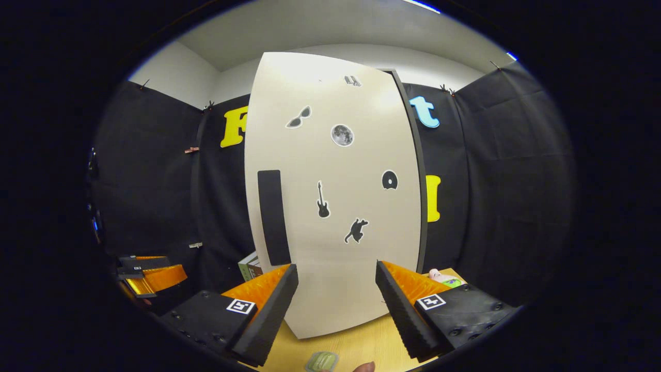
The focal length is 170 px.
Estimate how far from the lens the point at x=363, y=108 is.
33 centimetres.
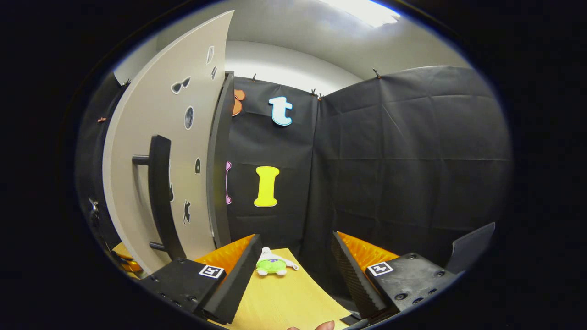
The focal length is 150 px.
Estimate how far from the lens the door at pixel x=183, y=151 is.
20 centimetres.
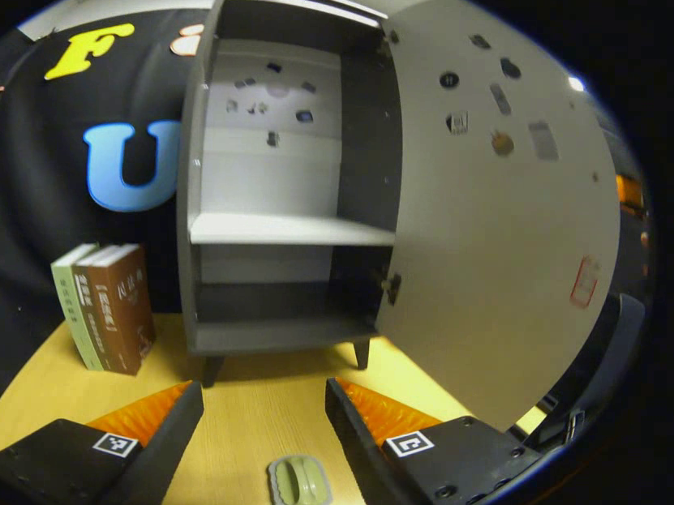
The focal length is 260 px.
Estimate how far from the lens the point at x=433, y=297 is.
38 centimetres.
